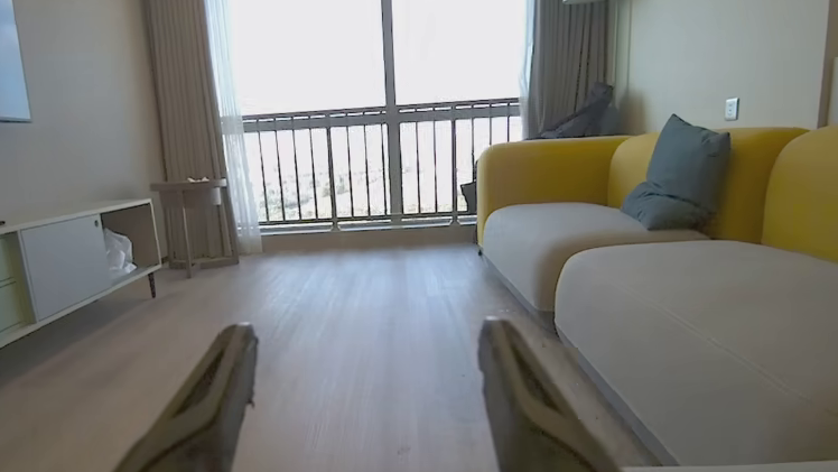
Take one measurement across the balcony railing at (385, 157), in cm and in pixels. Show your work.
Actual span ≈ 71.9 cm
Endpoints: (382, 108), (389, 222)
Span in the image = √((389 - 382)² + (222 - 108)²) = 114 px
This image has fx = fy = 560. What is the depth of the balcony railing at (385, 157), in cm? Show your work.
Distance = focal length · actual span / span in the image = 560 · 71.9 / 114 = 353.2 cm
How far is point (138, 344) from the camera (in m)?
2.043
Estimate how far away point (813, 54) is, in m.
1.604
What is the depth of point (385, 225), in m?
3.591
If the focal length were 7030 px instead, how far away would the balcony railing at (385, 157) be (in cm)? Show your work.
Distance = focal length · actual span / span in the image = 7030 · 71.9 / 114 = 4433.8 cm
